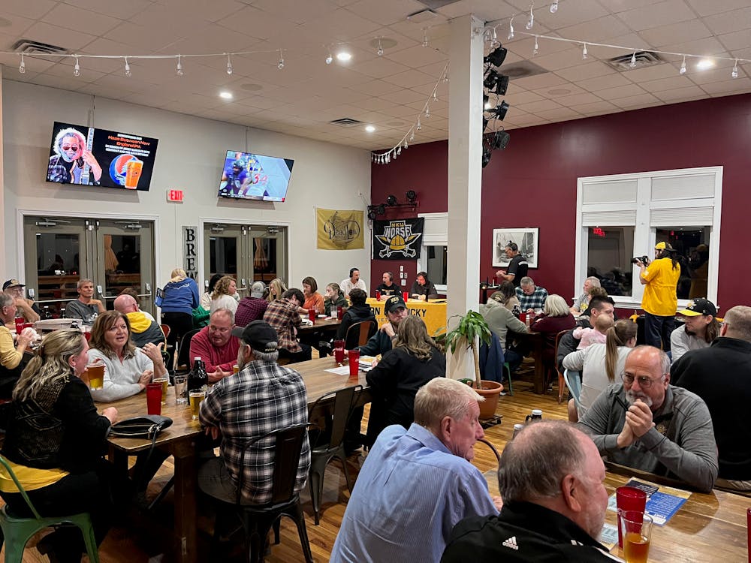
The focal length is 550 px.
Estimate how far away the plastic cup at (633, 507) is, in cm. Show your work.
Opposite edges: (621, 486), (621, 548)
Actual size ≈ 19.5 cm
Size in pixels = 548 − 486 = 62 px
Depth = focal length × actual size / size in pixels = 550 × 19.5 / 62 = 173.0 cm
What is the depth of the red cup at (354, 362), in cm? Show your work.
Opposite edges: (353, 349), (353, 376)
Actual size ≈ 19.8 cm
Size in pixels = 376 − 349 = 27 px
Depth = focal length × actual size / size in pixels = 550 × 19.8 / 27 = 403.3 cm
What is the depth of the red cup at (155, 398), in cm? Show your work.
Opposite edges: (154, 382), (154, 415)
Actual size ≈ 18.2 cm
Size in pixels = 415 − 382 = 33 px
Depth = focal length × actual size / size in pixels = 550 × 18.2 / 33 = 303.3 cm
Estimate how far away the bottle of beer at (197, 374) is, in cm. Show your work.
Opposite edges: (197, 356), (197, 390)
Actual size ≈ 20.3 cm
Size in pixels = 390 − 356 = 34 px
Depth = focal length × actual size / size in pixels = 550 × 20.3 / 34 = 328.4 cm
